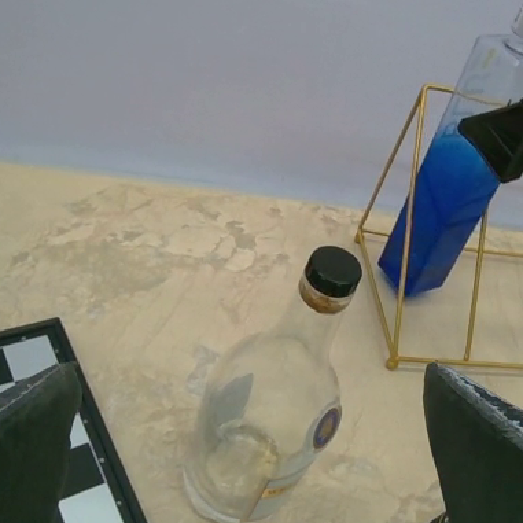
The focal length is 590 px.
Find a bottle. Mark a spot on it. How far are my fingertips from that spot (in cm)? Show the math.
Where the fingertips would meet: pixel (250, 377), depth ≈ 14.8 cm
Bottle: pixel (271, 405), depth ≈ 35.0 cm
Forward = object depth - fingertip depth = 35.0 - 14.8 = 20.2 cm
Right of the fingertips ≈ 0.1 cm
Down from the fingertips ≈ 5.0 cm
Distance = √(forward² + right² + down²) = √(20.2² + 0.1² + 5.0²) = 20.8 cm
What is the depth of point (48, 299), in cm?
54.7
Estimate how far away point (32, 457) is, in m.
0.115
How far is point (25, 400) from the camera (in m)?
0.111
